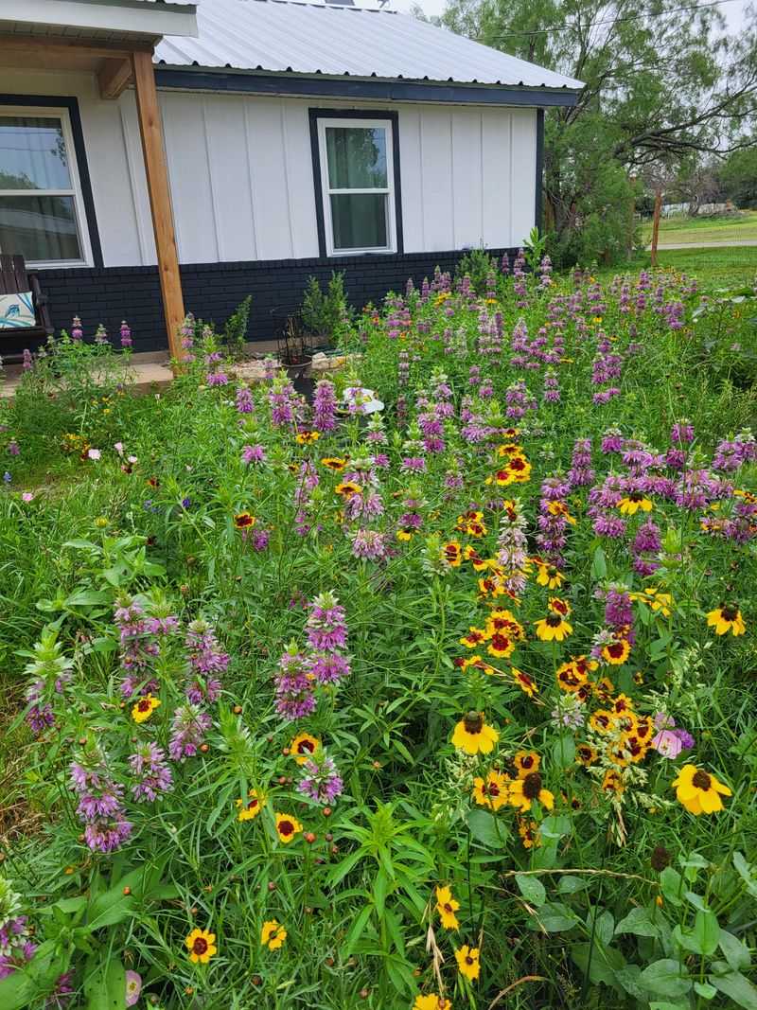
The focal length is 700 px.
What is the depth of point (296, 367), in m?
6.723
